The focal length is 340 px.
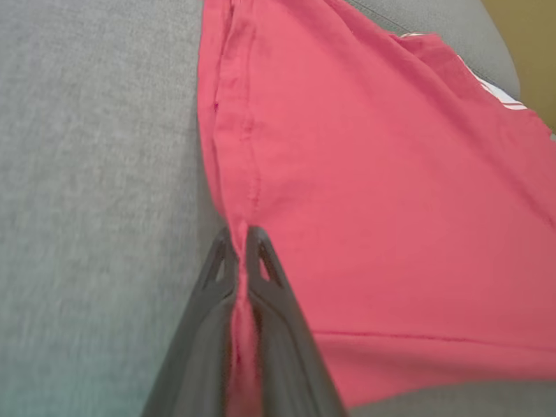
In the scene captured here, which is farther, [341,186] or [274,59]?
[274,59]

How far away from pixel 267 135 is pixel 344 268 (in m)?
0.074

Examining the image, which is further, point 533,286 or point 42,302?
point 533,286

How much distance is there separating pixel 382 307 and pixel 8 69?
0.600 ft

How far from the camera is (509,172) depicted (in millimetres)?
287

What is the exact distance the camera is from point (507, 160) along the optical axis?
292 mm

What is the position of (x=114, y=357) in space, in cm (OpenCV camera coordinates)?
(-5.1, 4.7, 10.2)

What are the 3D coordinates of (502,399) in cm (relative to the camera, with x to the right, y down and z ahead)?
(11.7, 10.0, 18.6)

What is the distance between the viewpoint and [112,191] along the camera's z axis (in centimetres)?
12.2

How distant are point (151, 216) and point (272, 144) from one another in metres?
0.073

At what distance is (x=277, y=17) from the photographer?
0.233 m

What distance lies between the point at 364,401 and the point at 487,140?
240 millimetres

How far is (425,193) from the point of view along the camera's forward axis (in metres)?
0.219

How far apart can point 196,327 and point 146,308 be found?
0.174 feet

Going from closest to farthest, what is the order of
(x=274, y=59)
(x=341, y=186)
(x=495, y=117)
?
1. (x=341, y=186)
2. (x=274, y=59)
3. (x=495, y=117)

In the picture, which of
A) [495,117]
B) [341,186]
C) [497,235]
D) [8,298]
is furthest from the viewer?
[495,117]

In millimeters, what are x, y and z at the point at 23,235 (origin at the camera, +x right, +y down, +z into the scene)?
(-82, 9, 101)

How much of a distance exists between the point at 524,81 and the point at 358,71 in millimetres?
658

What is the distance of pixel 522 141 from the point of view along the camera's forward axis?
341mm

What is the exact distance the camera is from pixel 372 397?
0.467 feet

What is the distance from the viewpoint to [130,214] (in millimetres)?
122

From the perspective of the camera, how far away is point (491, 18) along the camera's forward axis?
73.7cm

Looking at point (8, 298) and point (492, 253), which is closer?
point (8, 298)
